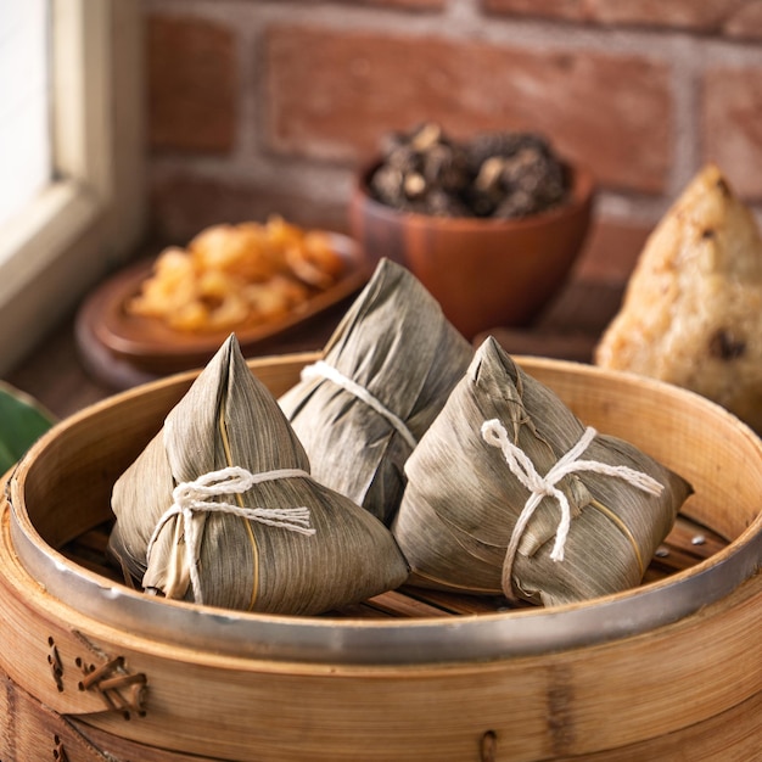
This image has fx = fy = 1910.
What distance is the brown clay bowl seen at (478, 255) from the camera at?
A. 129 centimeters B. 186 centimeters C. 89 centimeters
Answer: C.
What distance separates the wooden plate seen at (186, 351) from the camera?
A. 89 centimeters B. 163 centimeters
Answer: A.
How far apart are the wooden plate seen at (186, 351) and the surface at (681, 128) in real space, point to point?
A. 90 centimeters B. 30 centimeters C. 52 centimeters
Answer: B.
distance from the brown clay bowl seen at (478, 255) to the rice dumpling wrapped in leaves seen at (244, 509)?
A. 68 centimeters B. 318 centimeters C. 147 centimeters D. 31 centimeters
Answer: D.
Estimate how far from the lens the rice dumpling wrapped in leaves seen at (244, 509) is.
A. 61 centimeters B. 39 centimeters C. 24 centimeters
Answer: A.
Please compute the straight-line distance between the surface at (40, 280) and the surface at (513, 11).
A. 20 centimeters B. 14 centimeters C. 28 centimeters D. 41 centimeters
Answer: C.
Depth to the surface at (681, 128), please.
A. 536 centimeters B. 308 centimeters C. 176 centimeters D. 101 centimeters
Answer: D.
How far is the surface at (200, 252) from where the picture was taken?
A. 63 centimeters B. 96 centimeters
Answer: B.
